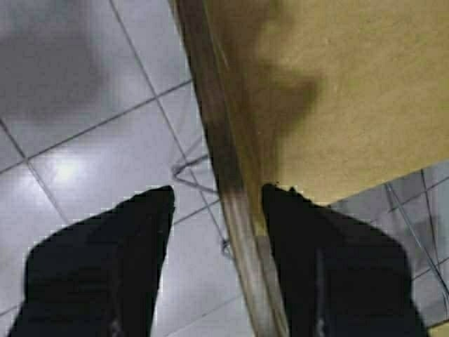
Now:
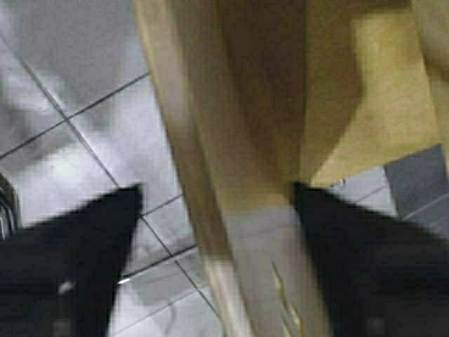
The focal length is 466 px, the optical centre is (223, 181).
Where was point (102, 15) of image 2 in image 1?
[157, 24]
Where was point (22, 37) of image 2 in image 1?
[82, 38]
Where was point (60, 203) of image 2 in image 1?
[91, 206]
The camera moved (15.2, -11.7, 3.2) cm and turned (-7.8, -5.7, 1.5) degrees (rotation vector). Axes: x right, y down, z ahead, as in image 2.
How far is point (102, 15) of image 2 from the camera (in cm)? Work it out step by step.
Match in image 1: (157, 24)
Lens distortion: small
Corrected for the turn = (157, 24) rotated by (7.8, 5.7, -1.5) degrees = (196, -47)
Parallax in x = 196 − 102 = 94 px
Pixels from centre = 196 − 223 = -27 px
Depth = (focal length × move right − pixels from centre × move ahead) / parallax = (466 × 15.2 − (-27) × 3.2) / 94 = (7083.2 − (-86.4)) / 94 = 7169.6 / 94 = 76.3 cm
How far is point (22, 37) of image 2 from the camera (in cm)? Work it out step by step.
Match in image 1: (82, 38)
Lens distortion: small
Corrected for the turn = (82, 38) rotated by (7.8, 5.7, -1.5) degrees = (121, -27)
Parallax in x = 121 − 22 = 99 px
Pixels from centre = 121 − 223 = -102 px
Depth = (focal length × move right − pixels from centre × move ahead) / parallax = (466 × 15.2 − (-102) × 3.2) / 99 = (7083.2 − (-326.4)) / 99 = 7409.6 / 99 = 74.8 cm
